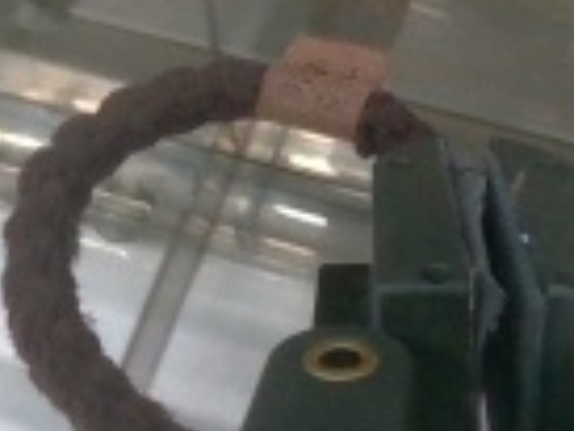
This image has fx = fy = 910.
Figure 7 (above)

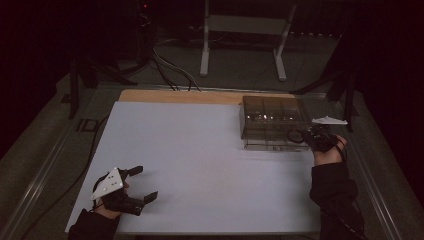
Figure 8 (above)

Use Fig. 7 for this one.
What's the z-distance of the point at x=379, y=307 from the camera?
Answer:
It's roughly 7.7 centimeters from the lens.
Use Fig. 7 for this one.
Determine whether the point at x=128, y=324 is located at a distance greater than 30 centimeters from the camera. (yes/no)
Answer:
no
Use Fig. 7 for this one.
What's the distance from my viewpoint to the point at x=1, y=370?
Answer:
Roughly 19.6 centimeters from the viewpoint.
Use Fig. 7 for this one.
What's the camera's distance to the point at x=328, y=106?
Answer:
It's roughly 9.9 centimeters from the lens.
